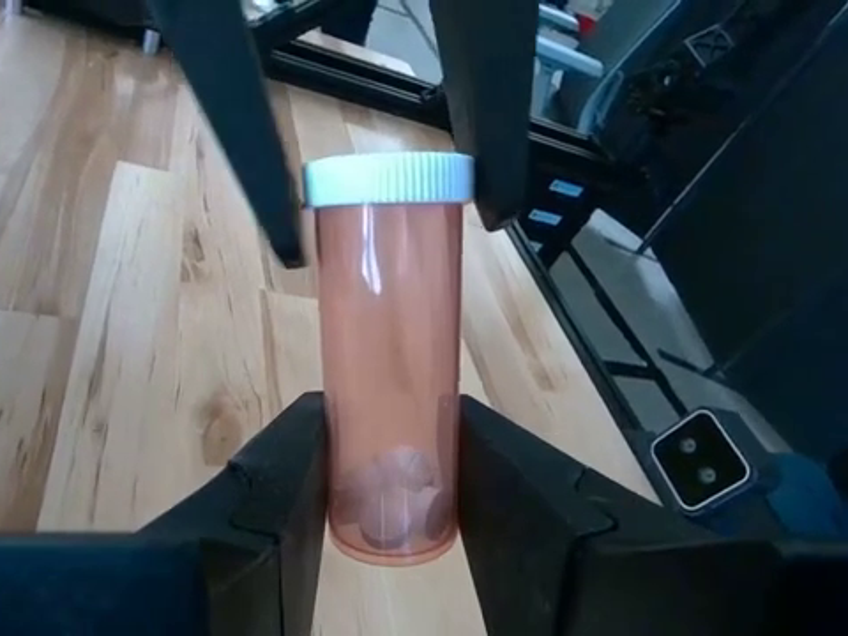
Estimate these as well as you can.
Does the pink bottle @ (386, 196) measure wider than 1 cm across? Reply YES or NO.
YES

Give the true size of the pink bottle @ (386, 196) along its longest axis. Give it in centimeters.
I make the pink bottle @ (386, 196) about 6.3 cm.

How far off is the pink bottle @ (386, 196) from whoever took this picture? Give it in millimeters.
Roughly 81 mm from the viewpoint.

